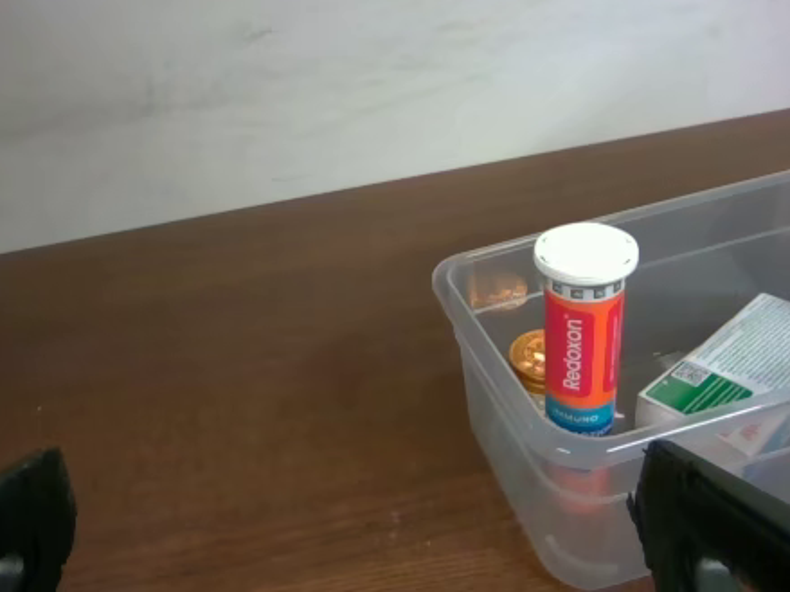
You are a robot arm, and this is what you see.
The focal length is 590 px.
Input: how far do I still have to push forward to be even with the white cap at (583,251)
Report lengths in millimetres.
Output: 118 millimetres
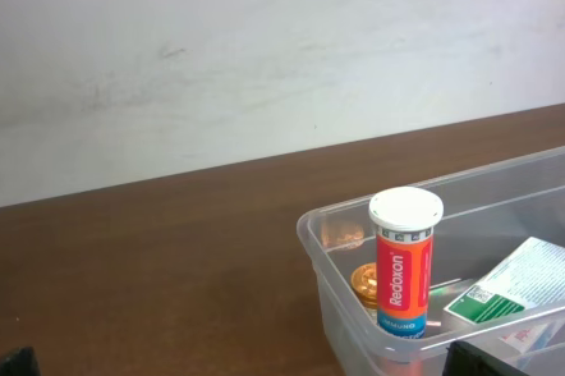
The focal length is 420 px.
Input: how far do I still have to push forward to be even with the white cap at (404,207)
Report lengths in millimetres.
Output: 117 millimetres
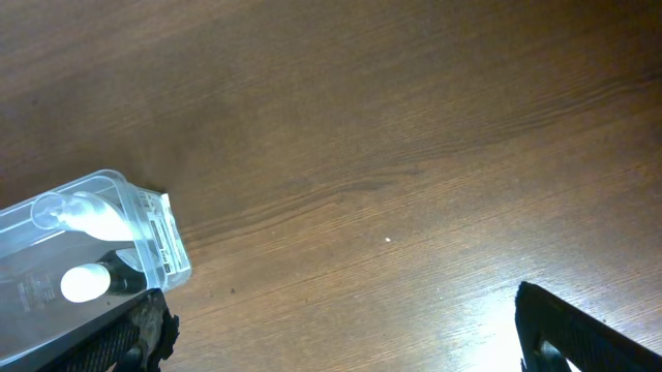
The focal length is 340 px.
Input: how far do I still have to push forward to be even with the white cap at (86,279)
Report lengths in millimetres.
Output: 155 millimetres
